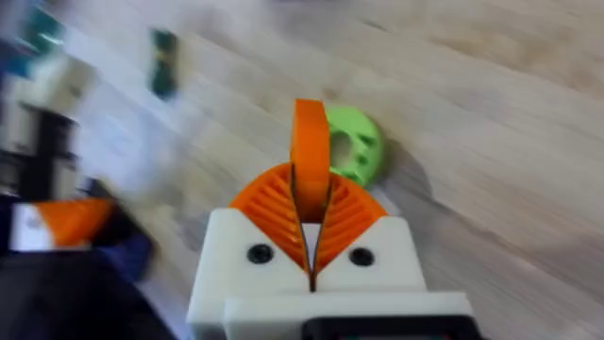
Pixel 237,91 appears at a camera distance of 45.6 cm.
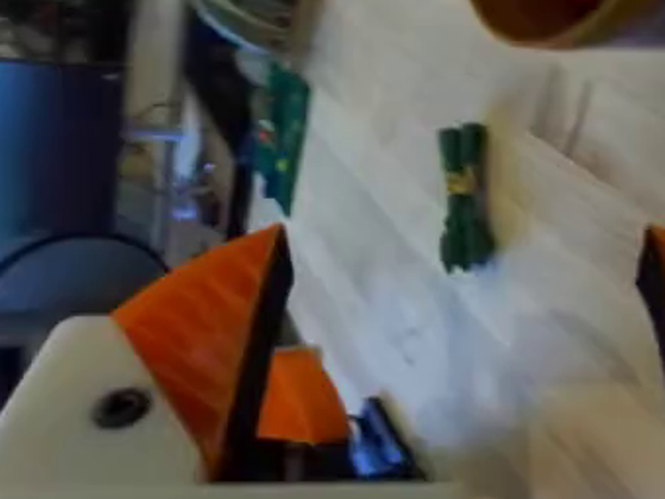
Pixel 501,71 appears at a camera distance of 45.8 cm.
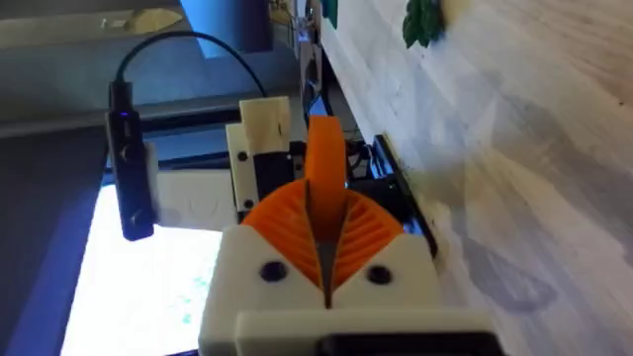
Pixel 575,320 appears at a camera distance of 21.7 cm.
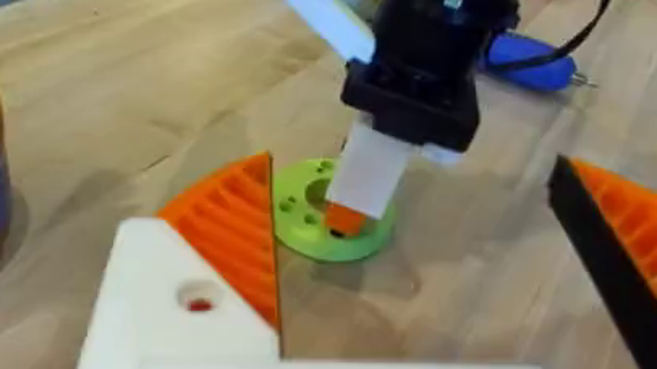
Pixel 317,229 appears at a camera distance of 38.3 cm.
